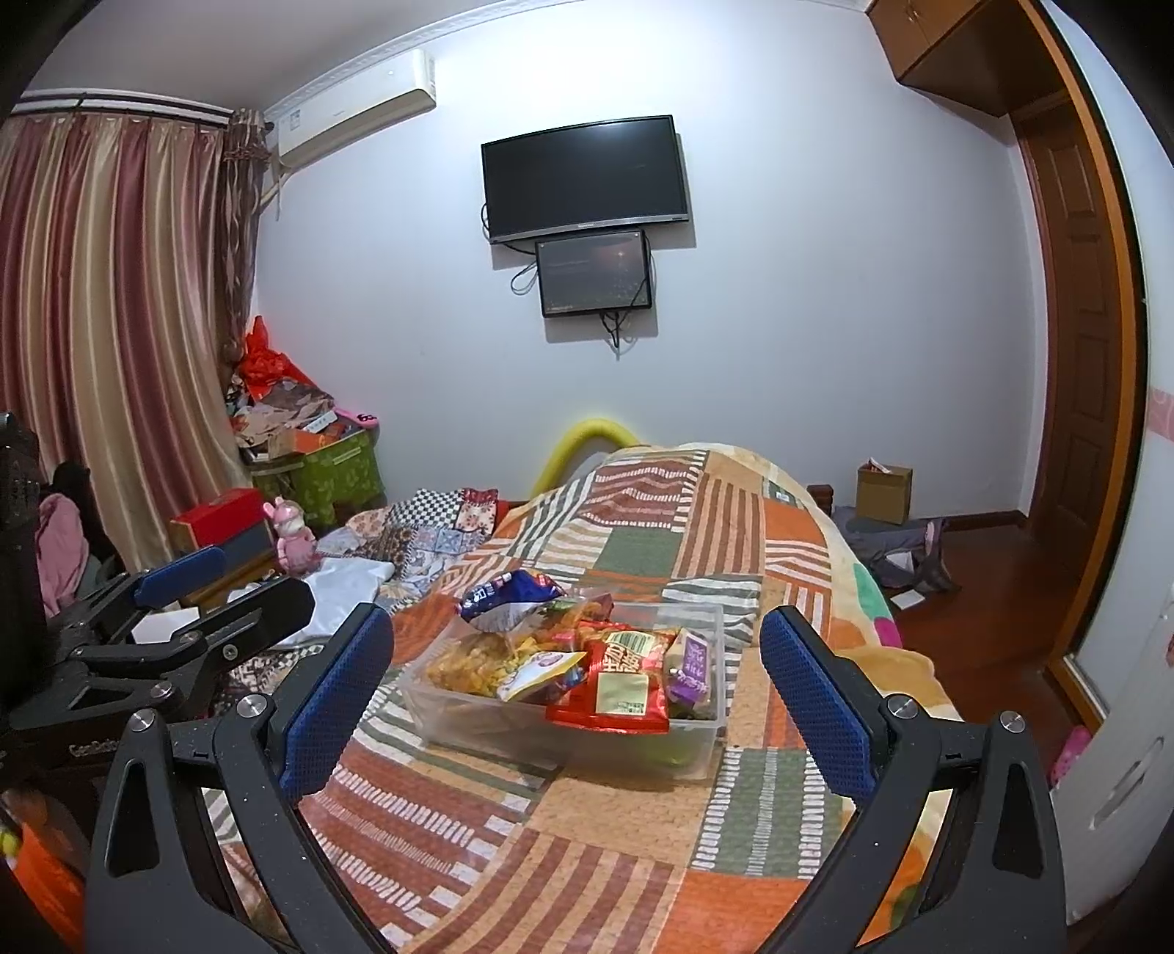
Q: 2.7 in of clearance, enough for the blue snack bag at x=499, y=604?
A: Yes
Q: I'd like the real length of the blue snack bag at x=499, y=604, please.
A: 0.080 m
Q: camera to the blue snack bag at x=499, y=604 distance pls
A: 0.387 m
